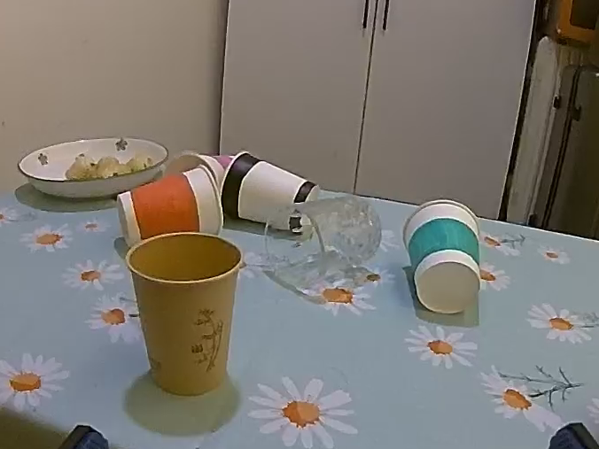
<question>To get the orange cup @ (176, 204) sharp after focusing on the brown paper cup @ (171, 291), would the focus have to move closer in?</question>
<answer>No.</answer>
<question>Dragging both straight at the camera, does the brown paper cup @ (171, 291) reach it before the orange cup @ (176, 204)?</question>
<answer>Yes.</answer>
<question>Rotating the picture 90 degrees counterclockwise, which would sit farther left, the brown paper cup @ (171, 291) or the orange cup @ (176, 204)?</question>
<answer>The orange cup.</answer>
